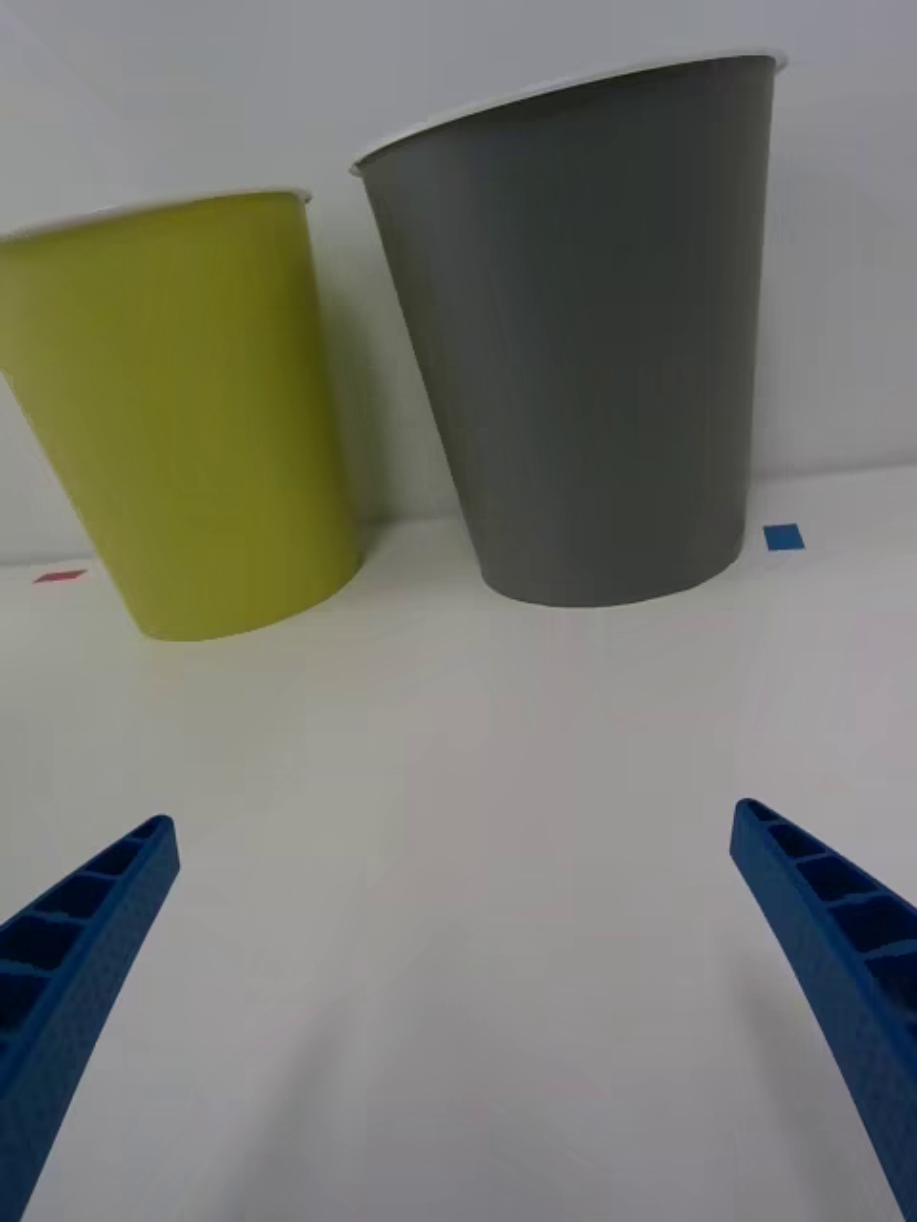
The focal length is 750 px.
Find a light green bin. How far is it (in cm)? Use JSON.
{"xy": [199, 421], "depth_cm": 39.5}
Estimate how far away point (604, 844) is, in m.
0.24
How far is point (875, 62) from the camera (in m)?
0.40
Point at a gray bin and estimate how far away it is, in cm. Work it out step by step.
Location: (593, 361)
Edge pixels: (559, 82), (700, 582)
Size in the image = √((700 - 559)² + (582 - 82)²) = 520 px
Actual size ≈ 23.5 cm
Depth = focal length × actual size / size in the image = 750 × 23.5 / 520 = 33.9 cm
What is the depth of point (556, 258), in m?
0.31
